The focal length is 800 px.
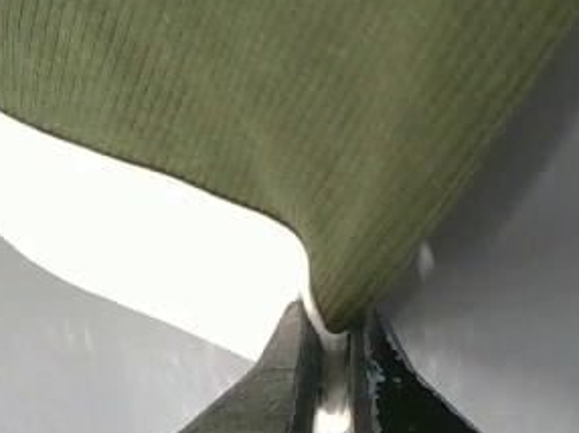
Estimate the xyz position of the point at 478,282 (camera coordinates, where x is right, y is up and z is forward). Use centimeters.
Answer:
(3.3, -1.1, 13.5)

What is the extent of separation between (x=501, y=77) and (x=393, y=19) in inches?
0.69

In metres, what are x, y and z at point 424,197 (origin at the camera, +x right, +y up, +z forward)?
(0.020, 0.003, 0.116)

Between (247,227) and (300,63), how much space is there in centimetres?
3.4

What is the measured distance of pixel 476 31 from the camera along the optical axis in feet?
0.340

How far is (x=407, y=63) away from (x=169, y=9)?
1.64 inches

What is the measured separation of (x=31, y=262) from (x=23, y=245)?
0.051 feet

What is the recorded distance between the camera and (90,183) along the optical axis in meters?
0.157

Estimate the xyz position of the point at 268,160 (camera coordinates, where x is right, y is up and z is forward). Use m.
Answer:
(-0.003, 0.009, 0.131)

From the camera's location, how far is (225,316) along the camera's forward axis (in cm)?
16.1

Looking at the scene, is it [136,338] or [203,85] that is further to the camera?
[136,338]

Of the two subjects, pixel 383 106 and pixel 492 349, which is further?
pixel 492 349

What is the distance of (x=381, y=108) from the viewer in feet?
0.381

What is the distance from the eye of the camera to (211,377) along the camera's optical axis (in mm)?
183

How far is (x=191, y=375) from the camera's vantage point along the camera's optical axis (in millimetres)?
187

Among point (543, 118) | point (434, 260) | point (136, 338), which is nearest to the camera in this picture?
point (543, 118)

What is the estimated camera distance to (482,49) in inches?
4.11

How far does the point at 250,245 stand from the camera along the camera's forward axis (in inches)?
5.74

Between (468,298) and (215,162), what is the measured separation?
1.97 inches

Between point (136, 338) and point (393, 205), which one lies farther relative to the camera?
point (136, 338)

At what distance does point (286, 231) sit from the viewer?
139mm

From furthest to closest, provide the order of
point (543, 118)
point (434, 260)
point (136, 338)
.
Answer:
1. point (136, 338)
2. point (434, 260)
3. point (543, 118)

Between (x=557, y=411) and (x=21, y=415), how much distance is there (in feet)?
0.519
